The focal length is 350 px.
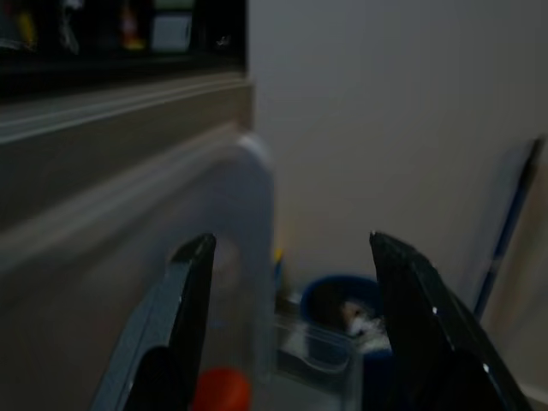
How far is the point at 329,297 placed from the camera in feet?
2.868

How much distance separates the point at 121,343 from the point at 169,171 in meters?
0.126

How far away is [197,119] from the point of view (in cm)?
20.4

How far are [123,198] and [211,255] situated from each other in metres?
0.078

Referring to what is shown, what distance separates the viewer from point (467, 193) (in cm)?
77.1

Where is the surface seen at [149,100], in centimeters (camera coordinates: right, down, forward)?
(-6.3, -5.0, 16.6)

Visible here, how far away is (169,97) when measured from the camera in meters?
0.178

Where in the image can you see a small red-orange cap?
(222,390)

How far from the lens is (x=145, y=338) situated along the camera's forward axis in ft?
0.220

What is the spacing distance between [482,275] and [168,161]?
2.788 feet

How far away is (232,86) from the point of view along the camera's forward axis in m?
0.233

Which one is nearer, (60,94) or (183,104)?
(60,94)

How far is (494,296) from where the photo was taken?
82.2cm

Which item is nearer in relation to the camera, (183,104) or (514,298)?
(183,104)

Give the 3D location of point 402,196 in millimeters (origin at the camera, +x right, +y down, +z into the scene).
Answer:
(296, -18, 830)

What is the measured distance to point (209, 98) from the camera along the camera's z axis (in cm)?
21.0

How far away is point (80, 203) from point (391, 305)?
122 mm

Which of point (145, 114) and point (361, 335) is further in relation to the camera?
point (361, 335)
